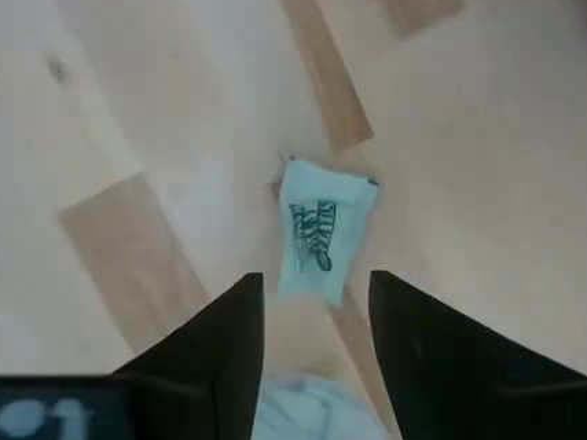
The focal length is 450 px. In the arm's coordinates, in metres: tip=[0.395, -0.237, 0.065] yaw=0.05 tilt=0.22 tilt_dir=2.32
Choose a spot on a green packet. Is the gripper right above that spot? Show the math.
Green packet: pixel (322, 230)
Where the gripper would land: (331, 240)
Error right in the picture: about -0.004 m
Error up in the picture: about 0.004 m
Picture right, in the arm's axes = (cos(yaw), sin(yaw)) = (cos(0.05), sin(0.05)) = (0.999, 0.050)
Picture up, in the arm's axes = (-sin(yaw), cos(yaw)) = (-0.050, 0.999)
Move = error right * picture right + error up * picture up = -0.004 * (0.999, 0.050) + 0.004 * (-0.050, 0.999) = (-0.004, 0.004) m
Target = tip + move = (0.395, -0.237) + (-0.004, 0.004) = (0.391, -0.233) m
Distance to move = sqrt((-0.004)^2 + 0.004^2) = 0.006 m
Lined up (within 0.02 m)? 0.006 < 0.02, so yes
